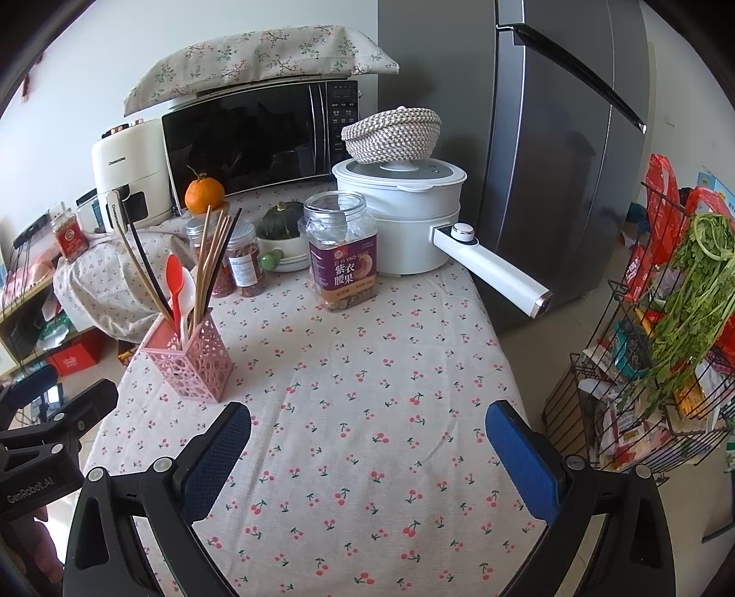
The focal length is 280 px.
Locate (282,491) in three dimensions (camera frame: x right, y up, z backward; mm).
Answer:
(-88, -169, -238)

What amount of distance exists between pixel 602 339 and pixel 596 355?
0.059 m

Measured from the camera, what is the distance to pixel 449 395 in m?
0.324

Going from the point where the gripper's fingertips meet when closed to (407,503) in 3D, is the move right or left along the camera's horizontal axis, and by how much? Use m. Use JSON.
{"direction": "right", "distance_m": 0.035}

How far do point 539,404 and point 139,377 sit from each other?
0.873m

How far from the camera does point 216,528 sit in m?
0.197

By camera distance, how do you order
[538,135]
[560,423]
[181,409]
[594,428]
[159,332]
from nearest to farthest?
[159,332], [181,409], [594,428], [538,135], [560,423]

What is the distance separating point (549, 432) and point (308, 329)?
0.565 m

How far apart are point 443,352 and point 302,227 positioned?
262 millimetres

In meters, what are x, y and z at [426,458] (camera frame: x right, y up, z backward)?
(0.060, -0.141, -0.267)

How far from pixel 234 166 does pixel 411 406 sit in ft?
1.952

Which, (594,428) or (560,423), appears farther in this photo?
(560,423)

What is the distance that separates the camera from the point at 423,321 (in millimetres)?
419

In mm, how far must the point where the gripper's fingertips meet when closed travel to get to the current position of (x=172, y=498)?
96

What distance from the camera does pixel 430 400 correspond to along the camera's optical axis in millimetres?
321

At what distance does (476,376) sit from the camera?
34.2 centimetres

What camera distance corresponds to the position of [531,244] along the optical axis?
1.857 ft

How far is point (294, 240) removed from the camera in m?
0.454

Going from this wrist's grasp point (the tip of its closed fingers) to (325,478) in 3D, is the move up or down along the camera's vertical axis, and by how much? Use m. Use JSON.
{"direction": "down", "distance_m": 0.120}

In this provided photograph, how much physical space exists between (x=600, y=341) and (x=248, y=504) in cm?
64.0

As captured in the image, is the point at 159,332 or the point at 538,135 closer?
the point at 159,332

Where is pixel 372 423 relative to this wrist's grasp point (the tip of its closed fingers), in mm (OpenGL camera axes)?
(2, -75, -171)

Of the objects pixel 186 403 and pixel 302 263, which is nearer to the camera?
pixel 186 403

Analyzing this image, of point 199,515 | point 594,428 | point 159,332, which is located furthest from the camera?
point 594,428

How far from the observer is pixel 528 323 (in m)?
0.834

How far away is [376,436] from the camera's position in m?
0.288

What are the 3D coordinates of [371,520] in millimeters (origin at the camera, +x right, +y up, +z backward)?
(2, -185, -219)
